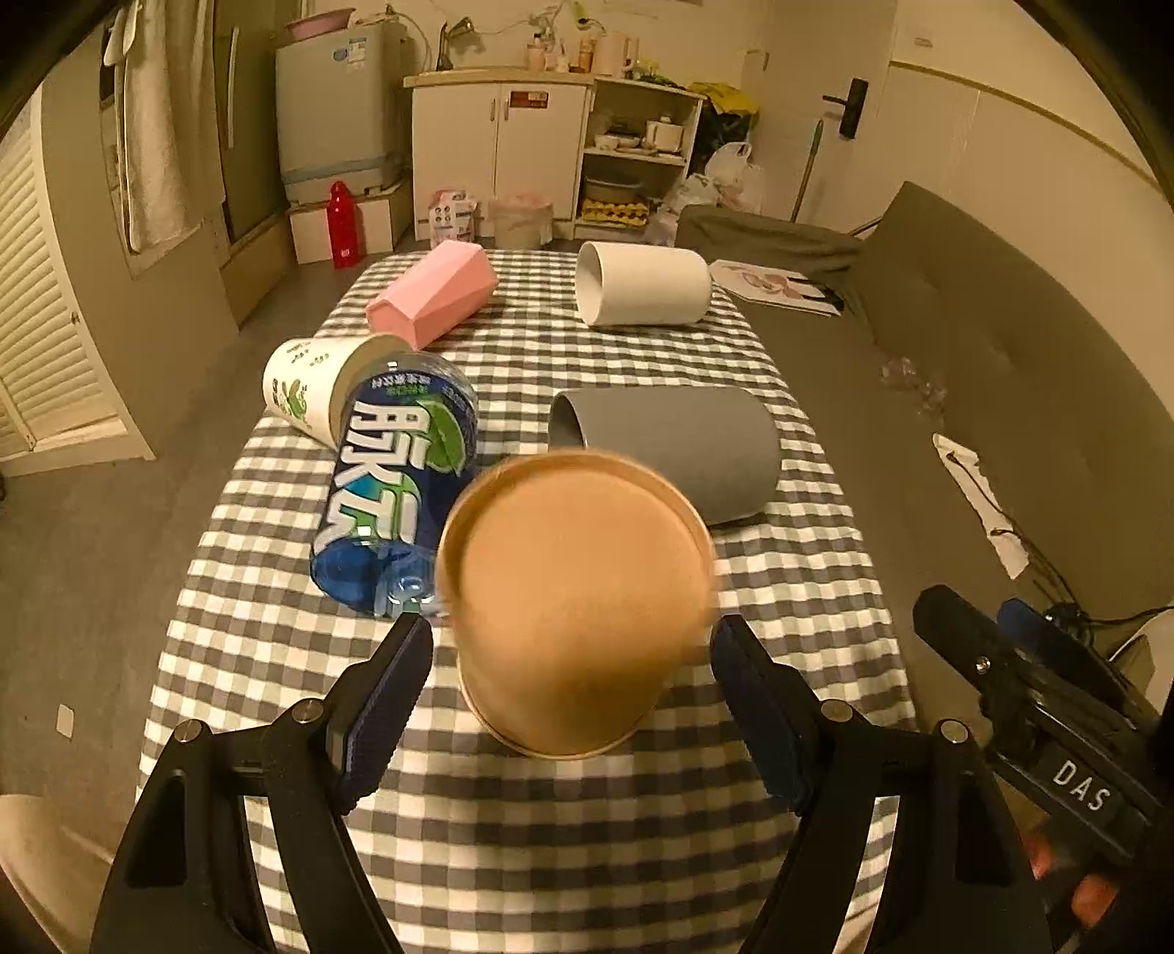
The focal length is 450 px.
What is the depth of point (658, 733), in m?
0.164
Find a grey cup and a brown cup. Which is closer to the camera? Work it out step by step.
Grey cup: at (711, 439), depth ≈ 18.5 cm
Brown cup: at (577, 584), depth ≈ 11.9 cm
Depths: 11.9 < 18.5
Closer to the camera: brown cup
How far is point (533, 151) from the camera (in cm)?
142.1
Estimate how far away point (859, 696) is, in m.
0.174
